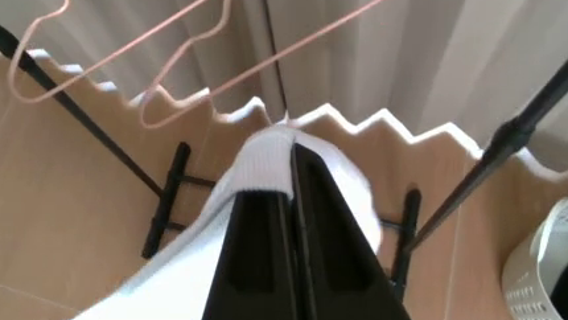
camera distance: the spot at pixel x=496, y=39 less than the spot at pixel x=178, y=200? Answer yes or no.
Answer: yes
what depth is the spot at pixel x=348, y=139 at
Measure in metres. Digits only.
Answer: 1.42
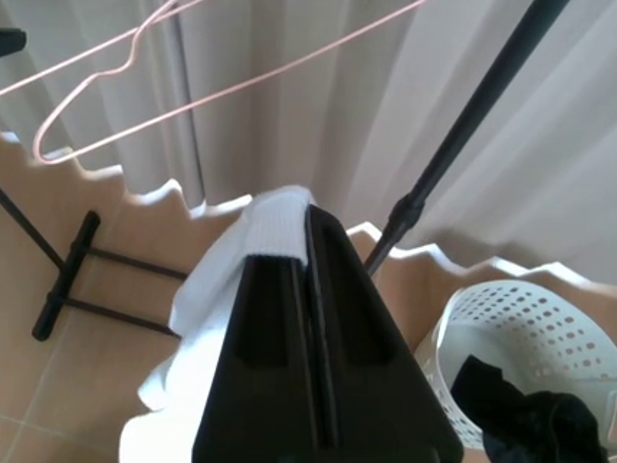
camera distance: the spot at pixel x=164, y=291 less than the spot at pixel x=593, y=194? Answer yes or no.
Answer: no
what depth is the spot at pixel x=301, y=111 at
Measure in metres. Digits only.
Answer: 1.05
